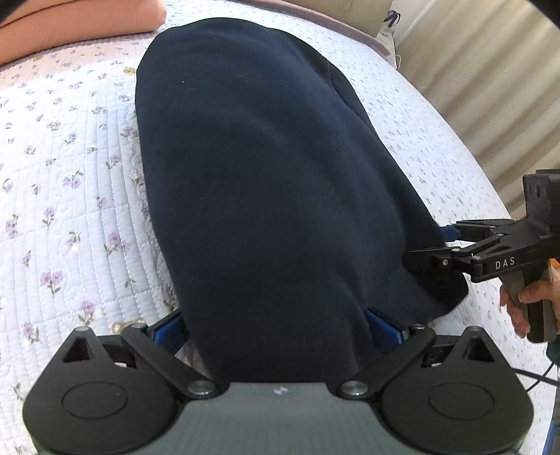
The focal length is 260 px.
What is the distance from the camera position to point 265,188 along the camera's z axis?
0.381 feet

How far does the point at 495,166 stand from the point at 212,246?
1.663 metres

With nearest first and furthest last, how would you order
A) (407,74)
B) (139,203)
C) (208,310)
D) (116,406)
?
1. (116,406)
2. (208,310)
3. (139,203)
4. (407,74)

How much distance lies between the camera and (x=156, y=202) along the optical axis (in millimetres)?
114

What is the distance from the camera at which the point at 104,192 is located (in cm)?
15.4

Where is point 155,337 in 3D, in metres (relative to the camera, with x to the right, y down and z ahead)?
(-0.050, 0.036, 0.091)

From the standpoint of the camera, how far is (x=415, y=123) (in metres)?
0.523

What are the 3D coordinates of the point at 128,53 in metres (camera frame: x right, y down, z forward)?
(-0.211, -0.268, 0.237)

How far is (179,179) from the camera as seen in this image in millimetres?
112

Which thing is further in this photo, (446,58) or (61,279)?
(446,58)

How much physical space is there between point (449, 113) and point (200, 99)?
67.21 inches

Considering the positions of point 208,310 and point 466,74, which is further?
point 466,74

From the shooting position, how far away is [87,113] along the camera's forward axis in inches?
6.83

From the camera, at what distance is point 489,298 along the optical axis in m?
0.301

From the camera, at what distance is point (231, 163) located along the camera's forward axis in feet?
0.374

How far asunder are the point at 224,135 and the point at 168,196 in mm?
39

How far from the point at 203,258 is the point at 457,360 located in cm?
10.1

